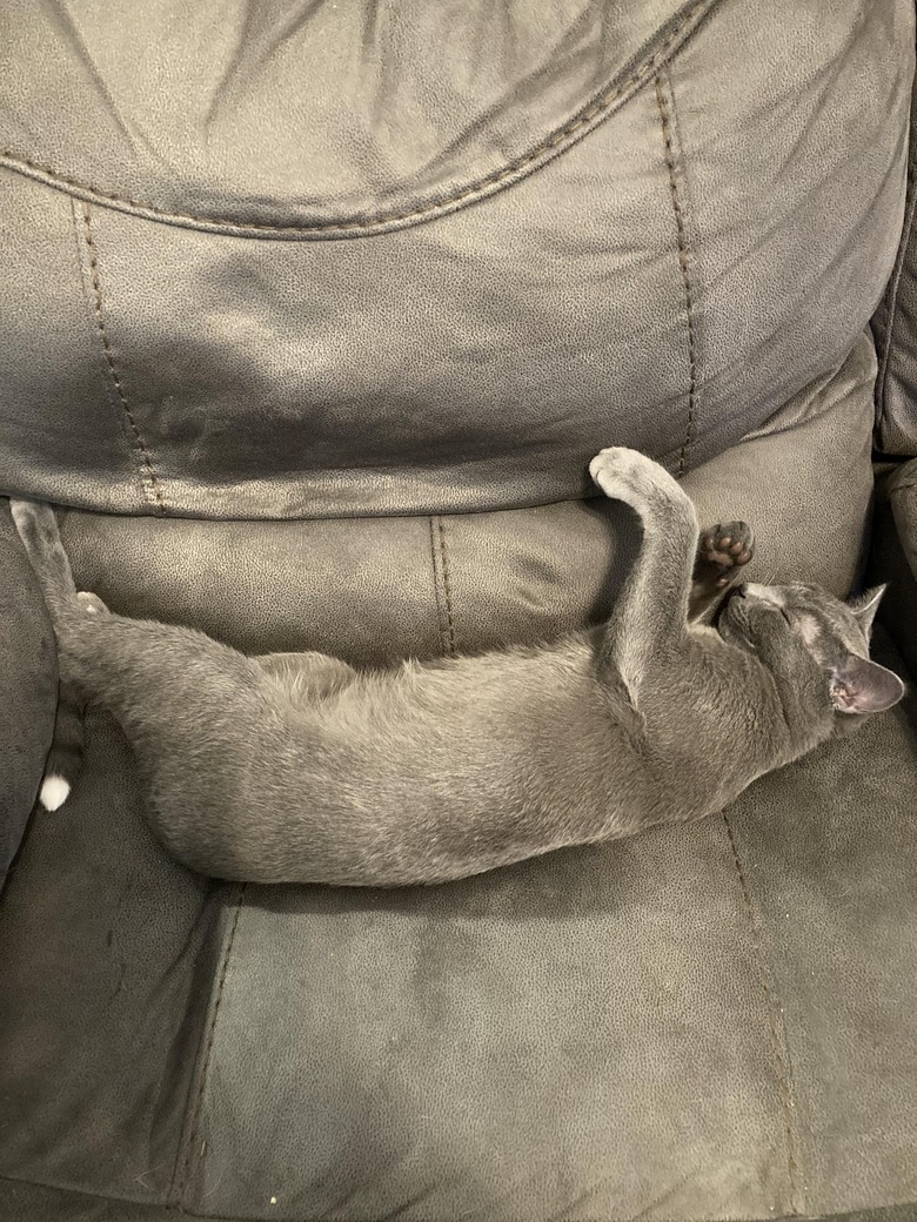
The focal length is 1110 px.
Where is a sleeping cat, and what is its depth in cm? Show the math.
Pixel: (477, 717)
Edge pixels: (134, 747), (892, 675)
Span in pixels = √((892 - 134)² + (747 - 675)²) = 761 px
Physical span ≈ 46.0 cm
Depth = focal length · physical span / span in pixels = 1110 · 46.0 / 761 = 67.1 cm
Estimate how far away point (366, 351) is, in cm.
59.8
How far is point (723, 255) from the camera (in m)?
0.60
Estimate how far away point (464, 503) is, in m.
0.67
